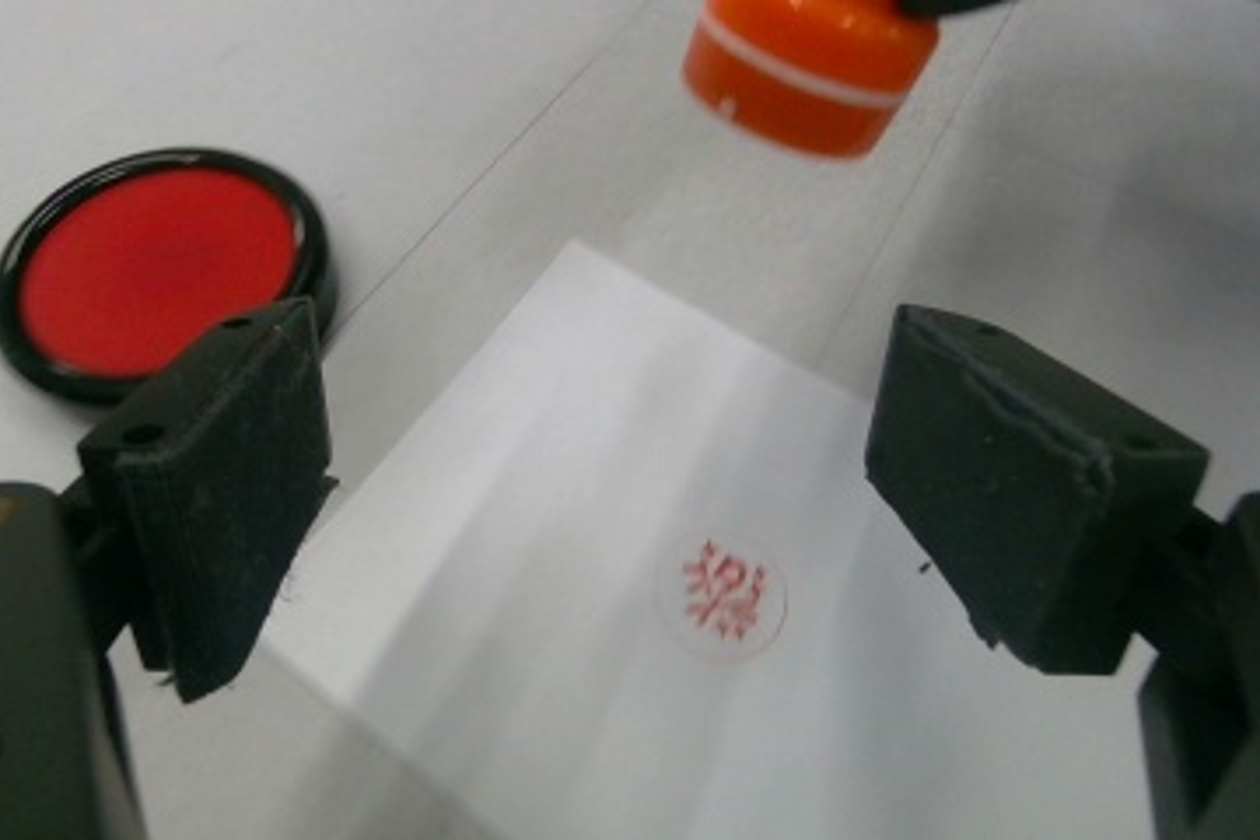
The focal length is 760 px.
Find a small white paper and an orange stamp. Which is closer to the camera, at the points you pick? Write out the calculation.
Small white paper: pixel (579, 526), depth ≈ 14.1 cm
Orange stamp: pixel (813, 57), depth ≈ 7.9 cm
Compare the depths: 7.9 < 14.1
Closer: orange stamp
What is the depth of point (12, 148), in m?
0.19
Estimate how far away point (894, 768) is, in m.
0.12
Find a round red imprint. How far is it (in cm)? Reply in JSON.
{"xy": [736, 589], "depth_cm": 13.5}
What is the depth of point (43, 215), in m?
0.16
